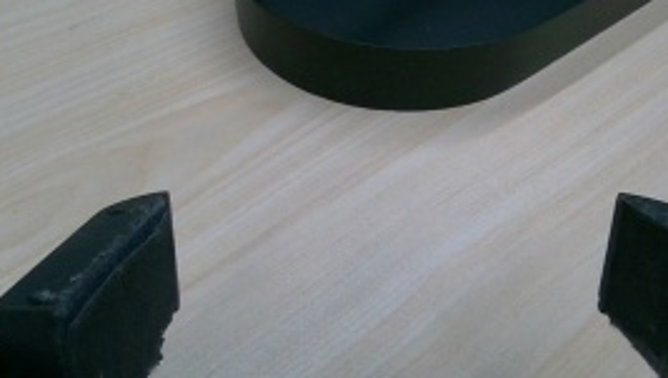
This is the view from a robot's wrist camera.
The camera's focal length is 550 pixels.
Could you work out the distance between the tray at (376, 76) and the surface at (614, 286)?
Answer: approx. 5.2 inches
does the camera sit more than 20 inches from the surface at (429, 96)
Answer: no
State how much farther from the camera the tray at (376, 76) is than the surface at (614, 286).
Answer: approx. 4.5 inches
From the camera, how far is the surface at (366, 13)?
Answer: approx. 9.9 inches
Depth-wise, the surface at (654, 234) or the surface at (198, 324): which comes first?
Answer: the surface at (654, 234)
Estimate the distance from the camera to the surface at (218, 239).
Answer: approx. 7.2 inches
